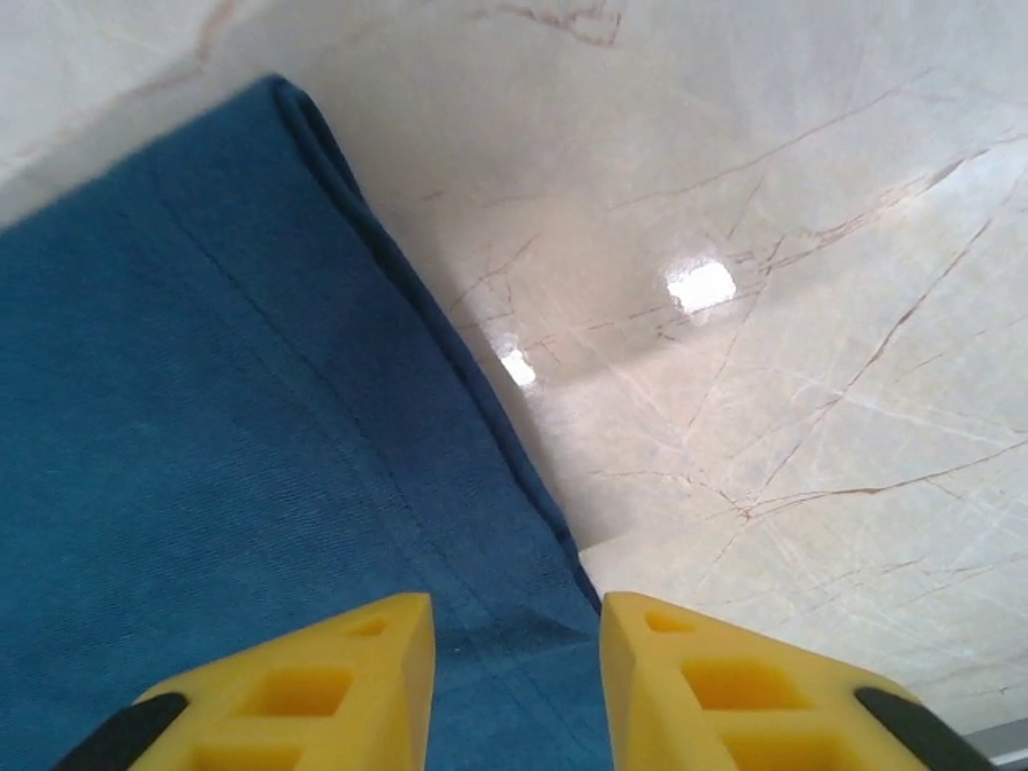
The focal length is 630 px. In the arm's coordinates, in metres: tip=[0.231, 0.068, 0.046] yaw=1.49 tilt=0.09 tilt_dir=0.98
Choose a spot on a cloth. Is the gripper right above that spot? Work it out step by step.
Cloth: pixel (259, 440)
Spot straight below the gripper: (501, 479)
Error right in the picture ≈ -0.045 m
Error up in the picture ≈ 0.011 m
Picture right, in the arm's axes = (cos(yaw), sin(yaw)) = (cos(1.49), sin(1.49)) = (0.081, 0.997)
Picture up, in the arm's axes = (-sin(yaw), cos(yaw)) = (-0.997, 0.081)
Move = error right · picture right + error up · picture up = -0.045 · (0.081, 0.997) + 0.011 · (-0.997, 0.081) = (-0.015, -0.044) m
Goal = tip + move = (0.231, 0.068) + (-0.015, -0.044) = (0.216, 0.024) m
Length of the move = √((-0.015)² + (-0.044)²) = 0.046 m
Lined up (within 0.02 m)? 0.046 ≥ 0.02, so no
